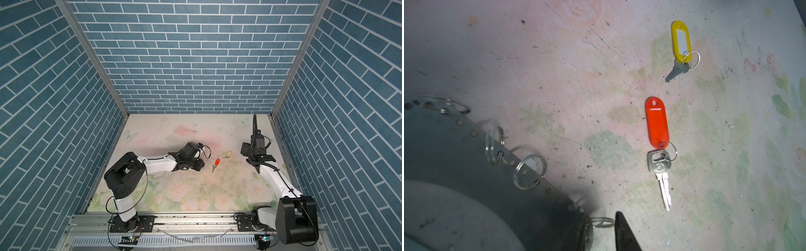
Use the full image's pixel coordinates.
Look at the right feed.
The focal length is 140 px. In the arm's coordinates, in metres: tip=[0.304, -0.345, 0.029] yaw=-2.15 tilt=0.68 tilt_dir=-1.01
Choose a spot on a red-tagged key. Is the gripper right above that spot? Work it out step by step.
Red-tagged key: pixel (657, 124)
Spot straight below the gripper: (591, 209)
Offset right in the picture ≈ 0.065 m
Offset up in the picture ≈ 0.067 m
Picture right, in the arm's axes = (cos(yaw), sin(yaw)) = (cos(-2.15), sin(-2.15)) = (-0.547, -0.837)
Picture up, in the arm's axes = (-sin(yaw), cos(yaw)) = (0.837, -0.547)
Move = offset right × picture right + offset up × picture up = 0.065 × (-0.547, -0.837) + 0.067 × (0.837, -0.547) = (0.021, -0.091) m
New position = tip + move = (0.304, -0.345) + (0.021, -0.091) = (0.325, -0.436) m
Distance to move = √(0.021² + (-0.091)²) = 0.093 m
Lined up (within 0.02 m)? 0.093 ≥ 0.02, so no
